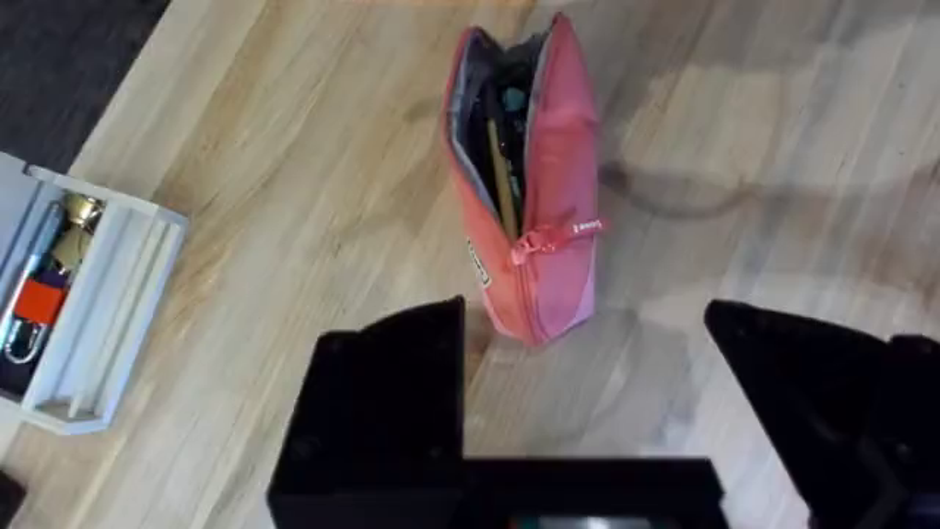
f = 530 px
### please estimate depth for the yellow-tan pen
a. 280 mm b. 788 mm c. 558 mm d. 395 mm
d

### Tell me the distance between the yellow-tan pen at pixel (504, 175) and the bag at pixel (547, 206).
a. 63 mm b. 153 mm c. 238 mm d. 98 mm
a

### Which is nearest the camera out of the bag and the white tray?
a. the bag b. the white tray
a

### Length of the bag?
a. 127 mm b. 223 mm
b

